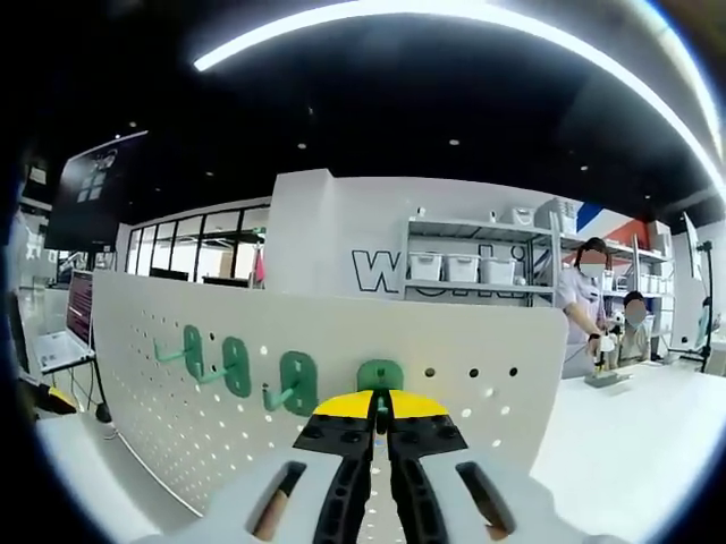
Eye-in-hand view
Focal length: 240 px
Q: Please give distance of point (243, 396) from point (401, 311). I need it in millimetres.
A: 129 mm
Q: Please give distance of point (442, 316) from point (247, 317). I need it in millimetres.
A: 122 mm
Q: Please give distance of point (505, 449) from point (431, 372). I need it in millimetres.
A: 84 mm
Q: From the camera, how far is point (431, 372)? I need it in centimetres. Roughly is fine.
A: 12 cm
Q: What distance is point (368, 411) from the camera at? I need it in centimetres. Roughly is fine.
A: 9 cm
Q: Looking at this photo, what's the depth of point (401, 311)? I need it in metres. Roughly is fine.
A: 0.13 m
